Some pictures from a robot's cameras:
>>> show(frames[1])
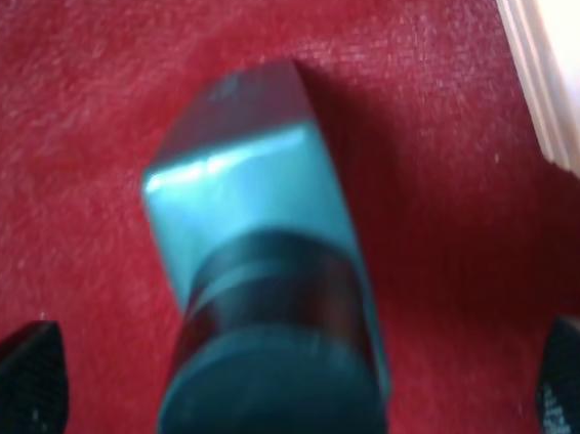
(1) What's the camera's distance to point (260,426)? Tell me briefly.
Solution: Roughly 82 millimeters from the viewpoint.
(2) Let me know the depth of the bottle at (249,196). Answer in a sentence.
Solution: Its depth is about 107 millimeters.
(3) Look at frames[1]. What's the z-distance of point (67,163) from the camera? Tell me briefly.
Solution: Depth: 207 millimeters.
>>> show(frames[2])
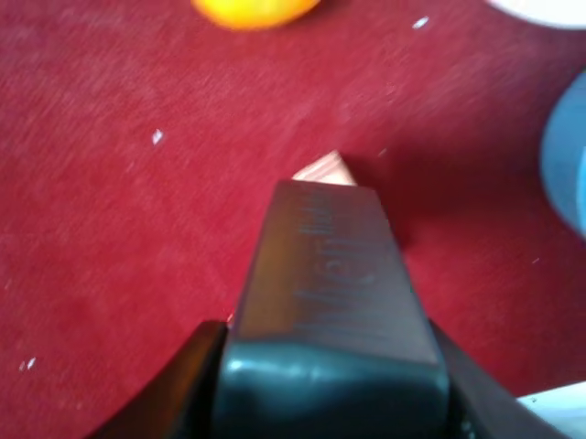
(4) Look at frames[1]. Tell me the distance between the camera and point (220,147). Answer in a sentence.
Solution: That's 107 millimeters.
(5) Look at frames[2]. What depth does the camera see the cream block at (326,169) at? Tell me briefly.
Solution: 278 millimeters or so.
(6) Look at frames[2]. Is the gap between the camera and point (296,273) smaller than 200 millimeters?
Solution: Yes.
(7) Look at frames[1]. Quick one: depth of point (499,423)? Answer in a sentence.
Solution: I'd estimate 251 millimeters.
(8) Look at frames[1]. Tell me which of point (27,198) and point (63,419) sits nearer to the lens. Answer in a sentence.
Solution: Point (63,419) is the nearer one.
